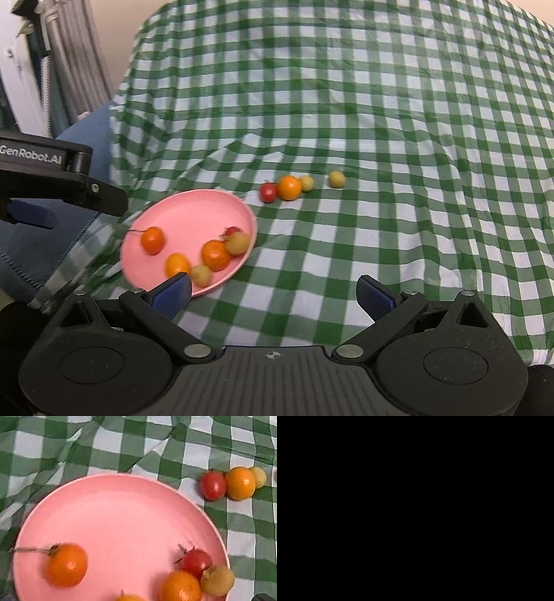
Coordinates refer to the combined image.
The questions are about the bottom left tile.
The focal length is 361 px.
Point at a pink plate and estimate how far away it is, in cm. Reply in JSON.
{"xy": [125, 509], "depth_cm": 37.0}
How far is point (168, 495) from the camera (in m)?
0.373
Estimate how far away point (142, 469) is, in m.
0.416
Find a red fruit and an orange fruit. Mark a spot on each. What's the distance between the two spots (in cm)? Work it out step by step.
Red fruit: pixel (213, 485), depth ≈ 40.5 cm
Orange fruit: pixel (240, 483), depth ≈ 40.5 cm
Gap in the image plane ≈ 3.3 cm
Depth gap = 40.5 - 40.5 = 0.0 cm
Total distance = sqrt(gap in the image plane^2 + depth gap^2) = sqrt(3.3^2 + 0.0^2) = 3.3 cm
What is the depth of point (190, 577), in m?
0.311
